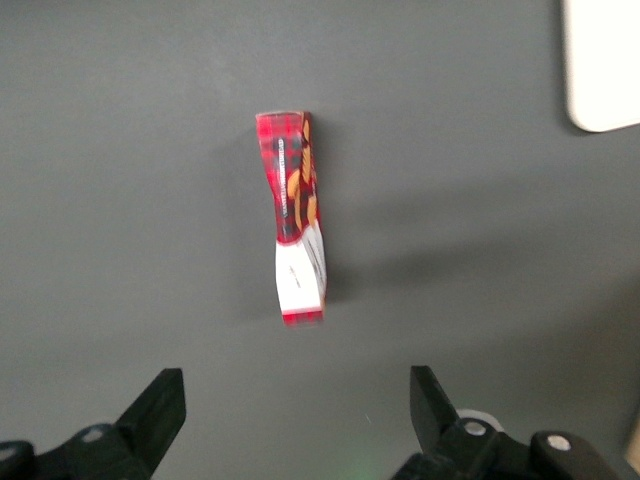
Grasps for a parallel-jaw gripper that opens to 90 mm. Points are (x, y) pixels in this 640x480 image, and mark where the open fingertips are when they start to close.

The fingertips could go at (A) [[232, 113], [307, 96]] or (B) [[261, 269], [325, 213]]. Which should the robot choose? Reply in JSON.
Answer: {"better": "B", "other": "off_balance"}

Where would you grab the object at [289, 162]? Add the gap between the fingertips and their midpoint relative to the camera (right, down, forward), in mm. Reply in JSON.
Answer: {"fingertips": [[255, 224], [330, 221]], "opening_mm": 73, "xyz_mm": [-29, -22, 382]}

